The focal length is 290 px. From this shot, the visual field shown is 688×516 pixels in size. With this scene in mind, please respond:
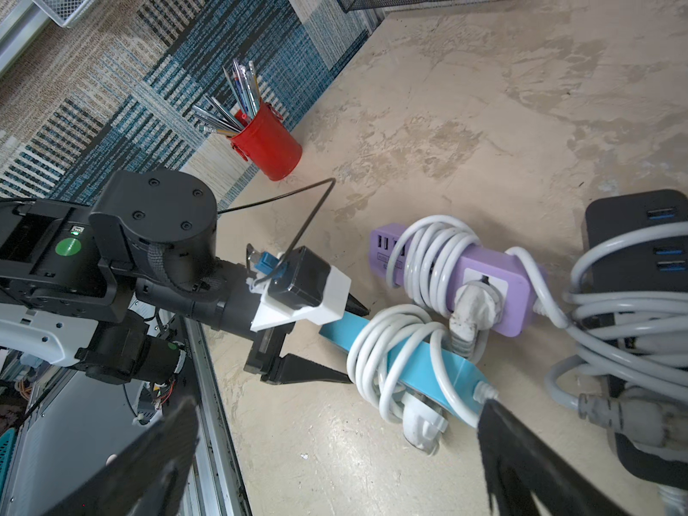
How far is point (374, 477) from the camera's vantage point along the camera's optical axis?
267mm

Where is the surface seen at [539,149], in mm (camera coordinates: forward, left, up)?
(318, -212, 110)

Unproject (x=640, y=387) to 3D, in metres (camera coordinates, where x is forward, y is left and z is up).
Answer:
(0.169, -0.169, -0.069)

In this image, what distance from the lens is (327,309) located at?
19.4cm

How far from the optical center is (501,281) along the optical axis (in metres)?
0.22

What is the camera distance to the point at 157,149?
609 millimetres

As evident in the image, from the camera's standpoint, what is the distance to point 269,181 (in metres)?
0.61

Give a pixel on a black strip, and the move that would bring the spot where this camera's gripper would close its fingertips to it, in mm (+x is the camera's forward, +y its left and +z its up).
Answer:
[646, 232], offset (81, -182, 64)

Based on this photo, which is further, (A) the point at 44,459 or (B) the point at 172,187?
(A) the point at 44,459

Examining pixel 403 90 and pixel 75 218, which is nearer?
pixel 75 218

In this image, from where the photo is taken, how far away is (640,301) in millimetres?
170

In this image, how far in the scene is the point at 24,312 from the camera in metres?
0.33

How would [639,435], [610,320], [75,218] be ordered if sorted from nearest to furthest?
[639,435], [610,320], [75,218]

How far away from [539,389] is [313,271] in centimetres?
19.9

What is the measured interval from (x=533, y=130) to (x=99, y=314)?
1.521ft

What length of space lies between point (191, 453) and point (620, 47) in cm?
49.8

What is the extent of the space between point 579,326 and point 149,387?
0.62 meters

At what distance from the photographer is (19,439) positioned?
2.303 ft

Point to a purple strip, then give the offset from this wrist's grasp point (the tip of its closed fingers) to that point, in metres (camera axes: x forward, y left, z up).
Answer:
(491, 272), offset (0.129, -0.113, 0.040)
